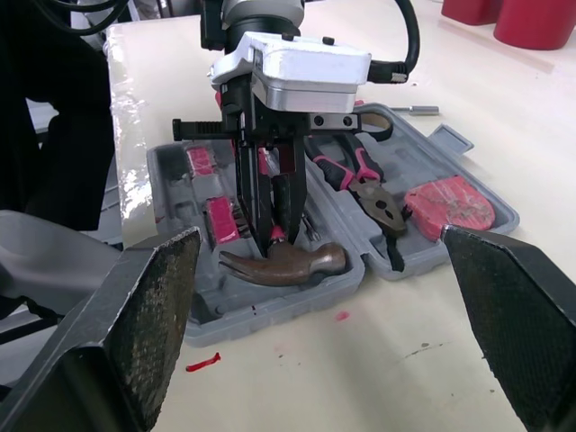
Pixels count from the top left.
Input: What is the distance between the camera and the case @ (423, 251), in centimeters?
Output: 23.4 cm
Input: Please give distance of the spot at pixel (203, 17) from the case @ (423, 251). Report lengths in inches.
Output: 7.9 in
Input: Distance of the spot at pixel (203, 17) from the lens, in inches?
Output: 8.2 in
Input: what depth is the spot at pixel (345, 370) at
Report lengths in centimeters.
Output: 19.7 cm
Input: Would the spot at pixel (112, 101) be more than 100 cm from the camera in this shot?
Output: no
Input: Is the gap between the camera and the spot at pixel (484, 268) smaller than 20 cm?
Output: yes
